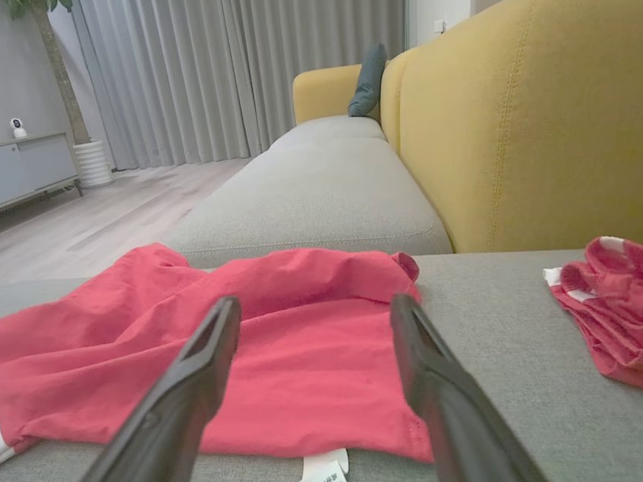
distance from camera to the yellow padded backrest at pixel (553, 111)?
48.8 cm

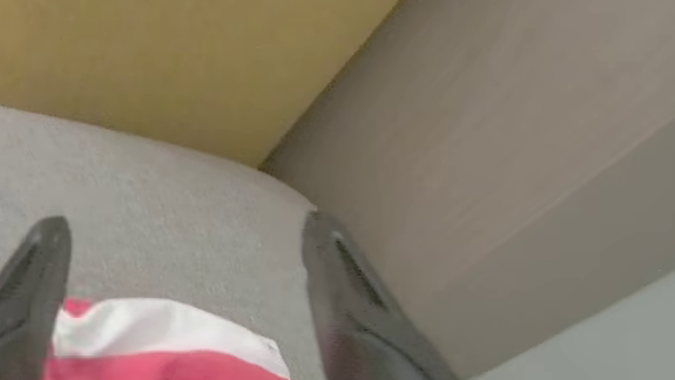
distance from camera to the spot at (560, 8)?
39.1 cm

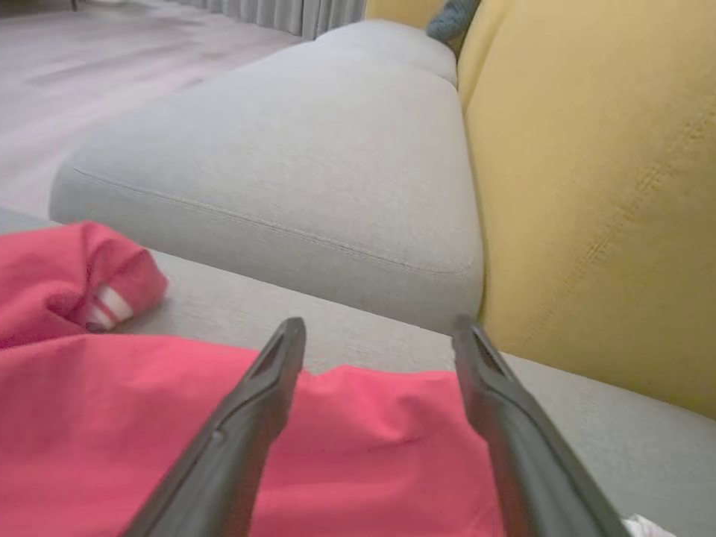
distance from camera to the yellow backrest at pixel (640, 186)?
29.2 cm

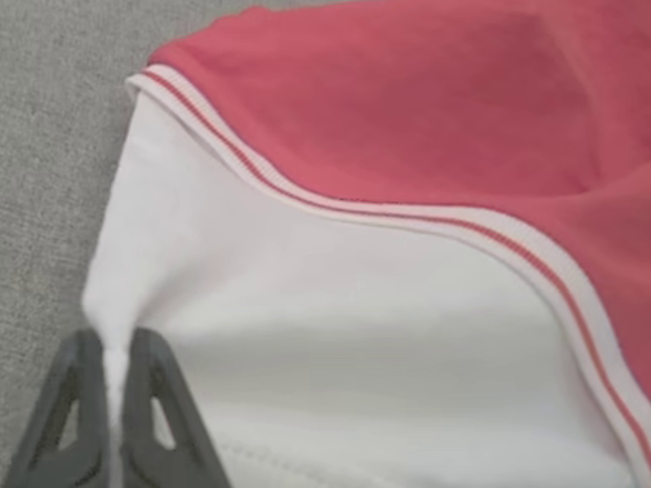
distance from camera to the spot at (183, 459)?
7.9 cm

